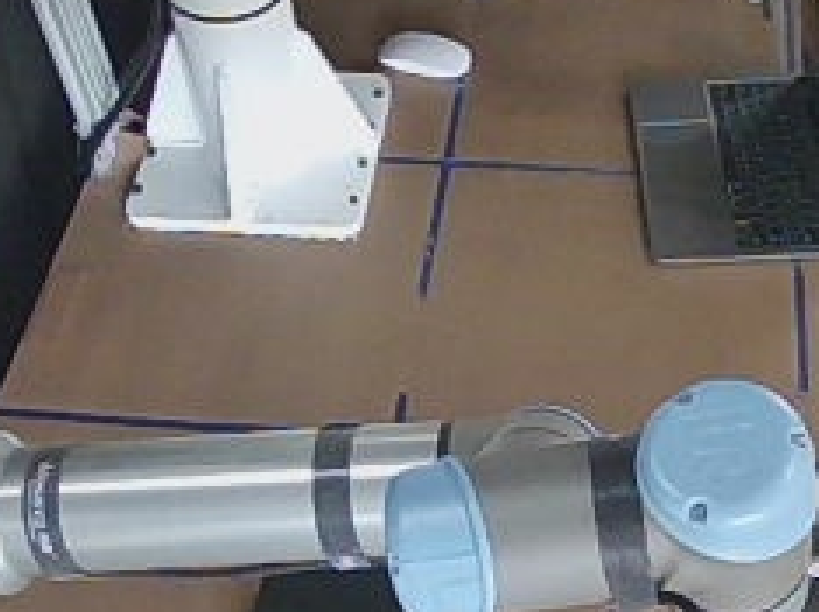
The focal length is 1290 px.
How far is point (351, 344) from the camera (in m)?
1.322
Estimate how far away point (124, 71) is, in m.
1.412
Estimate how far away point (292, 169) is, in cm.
143.5
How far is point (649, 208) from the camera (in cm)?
144.1
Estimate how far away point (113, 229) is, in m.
1.417
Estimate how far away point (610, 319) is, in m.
1.345
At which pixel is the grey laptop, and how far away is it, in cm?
(733, 169), 146.7 cm
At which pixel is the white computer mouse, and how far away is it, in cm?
(425, 54), 156.5 cm
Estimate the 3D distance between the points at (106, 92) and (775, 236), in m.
0.748
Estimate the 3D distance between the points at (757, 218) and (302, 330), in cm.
50.7
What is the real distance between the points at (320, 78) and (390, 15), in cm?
29.4
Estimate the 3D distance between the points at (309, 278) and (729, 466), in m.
0.932
